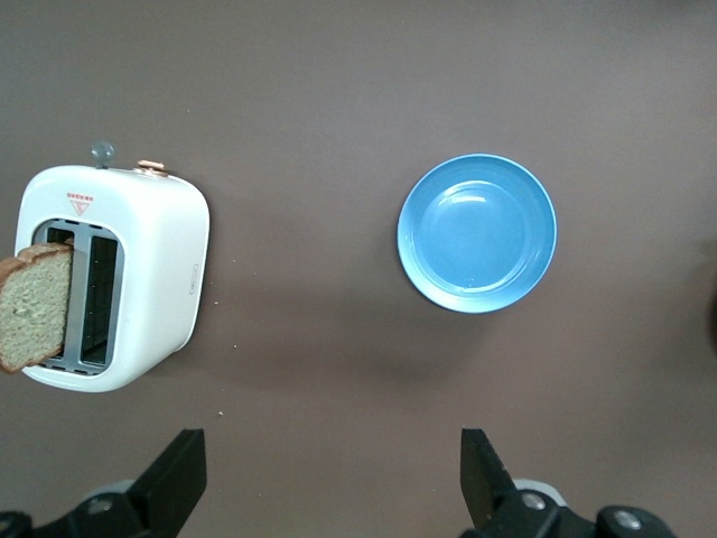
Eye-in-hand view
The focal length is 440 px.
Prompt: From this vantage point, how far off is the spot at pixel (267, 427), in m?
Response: Its depth is about 0.609 metres.

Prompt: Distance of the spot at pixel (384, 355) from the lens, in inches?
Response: It's about 23.3 inches away.

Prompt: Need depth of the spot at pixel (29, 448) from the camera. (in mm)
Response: The camera is 617 millimetres from the spot at pixel (29, 448).

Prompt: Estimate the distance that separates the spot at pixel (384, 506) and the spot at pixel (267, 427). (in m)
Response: I'd say 0.207 metres.

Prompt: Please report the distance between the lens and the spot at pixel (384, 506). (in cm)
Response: Maybe 62.7 centimetres.

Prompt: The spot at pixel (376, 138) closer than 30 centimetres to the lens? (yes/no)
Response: no

